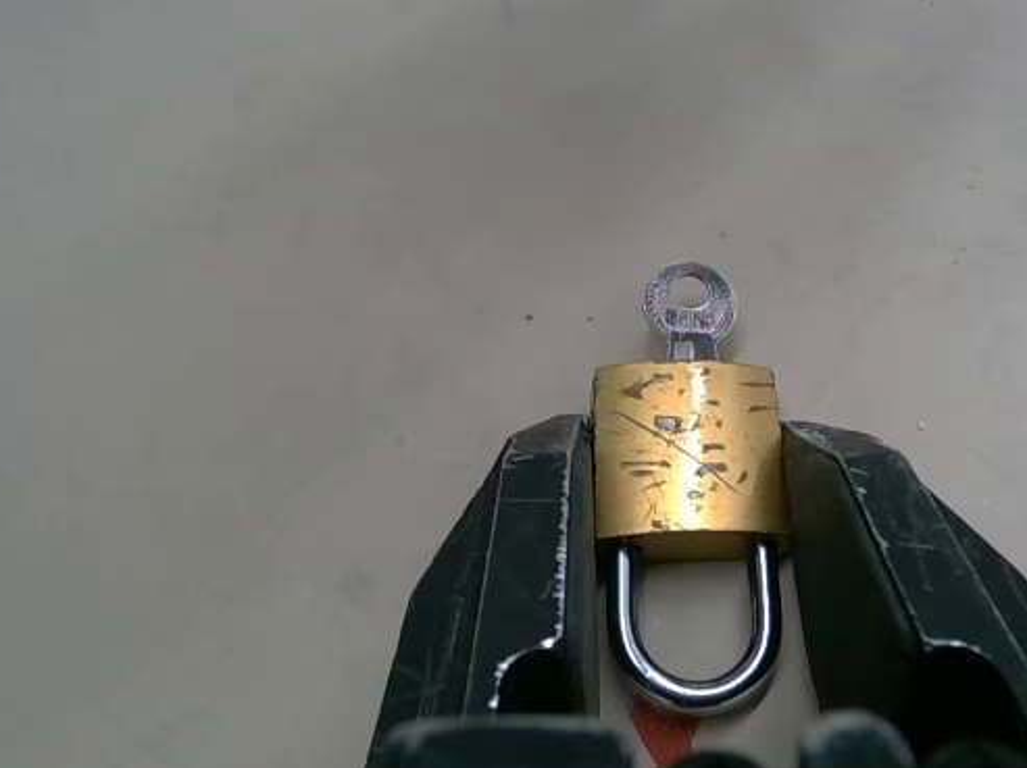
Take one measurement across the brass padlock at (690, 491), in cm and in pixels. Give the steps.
Real span ≈ 5.7 cm
Edge pixels: (681, 263), (699, 712)
Apparent span = √((699 − 681)² + (712 − 263)²) = 449 px
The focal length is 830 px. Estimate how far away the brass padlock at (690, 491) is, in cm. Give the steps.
Depth = focal length × real span ÷ apparent span = 830 × 5.7 ÷ 449 = 10.5 cm
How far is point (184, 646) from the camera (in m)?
0.087
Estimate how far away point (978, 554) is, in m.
0.074
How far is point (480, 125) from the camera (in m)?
0.127
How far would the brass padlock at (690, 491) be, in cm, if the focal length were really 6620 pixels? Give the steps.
Depth = focal length × real span ÷ apparent span = 6620 × 5.7 ÷ 449 = 84.0 cm
